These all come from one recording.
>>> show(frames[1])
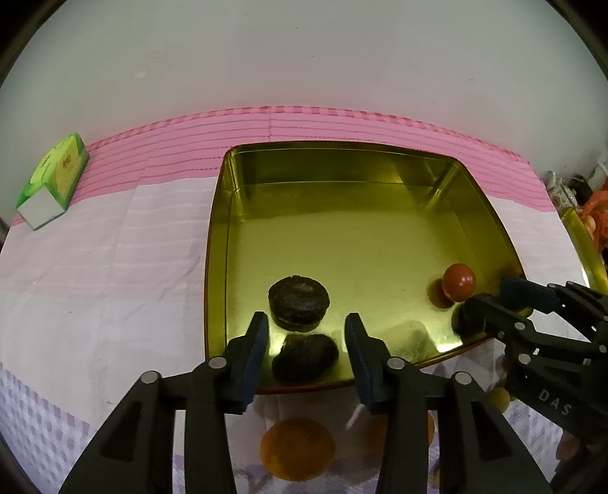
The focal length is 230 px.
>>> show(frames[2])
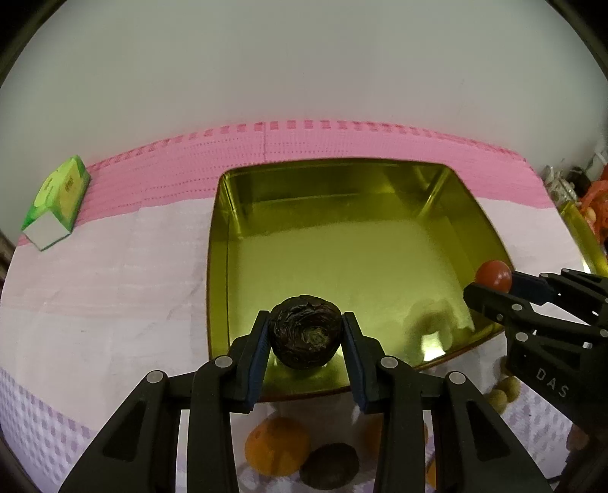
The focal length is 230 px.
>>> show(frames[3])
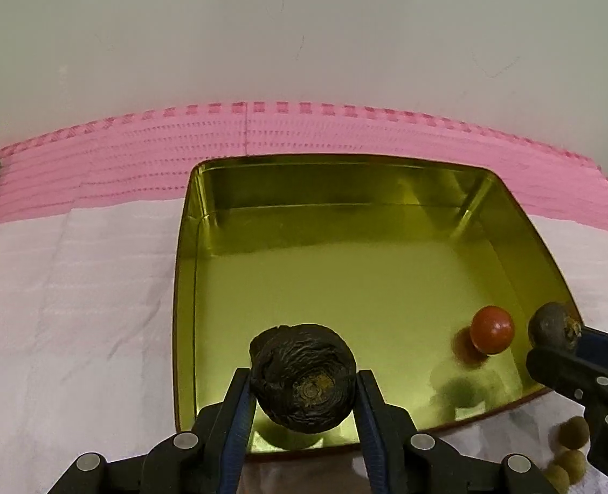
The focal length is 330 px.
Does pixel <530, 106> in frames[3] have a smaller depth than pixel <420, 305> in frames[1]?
No

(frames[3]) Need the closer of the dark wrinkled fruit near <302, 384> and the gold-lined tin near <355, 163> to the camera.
The dark wrinkled fruit

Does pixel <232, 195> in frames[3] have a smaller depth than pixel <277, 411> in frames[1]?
No

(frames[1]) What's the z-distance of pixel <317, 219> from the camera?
0.197 m

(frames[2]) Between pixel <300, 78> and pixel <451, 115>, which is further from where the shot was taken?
Pixel <451, 115>

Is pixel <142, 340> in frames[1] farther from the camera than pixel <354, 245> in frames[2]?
No

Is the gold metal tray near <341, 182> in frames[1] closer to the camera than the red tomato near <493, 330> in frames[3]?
No

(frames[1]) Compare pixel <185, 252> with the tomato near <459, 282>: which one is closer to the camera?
The tomato near <459, 282>

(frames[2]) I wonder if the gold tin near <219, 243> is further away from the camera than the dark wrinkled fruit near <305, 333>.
Yes

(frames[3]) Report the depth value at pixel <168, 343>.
0.173 m

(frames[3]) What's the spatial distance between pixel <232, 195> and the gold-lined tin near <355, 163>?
0.088 m

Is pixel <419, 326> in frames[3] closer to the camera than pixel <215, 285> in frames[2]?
No

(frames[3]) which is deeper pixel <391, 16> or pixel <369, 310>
Pixel <391, 16>

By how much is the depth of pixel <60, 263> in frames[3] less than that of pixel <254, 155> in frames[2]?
0.071 m

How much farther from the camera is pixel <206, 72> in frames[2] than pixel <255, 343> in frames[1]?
0.137 m

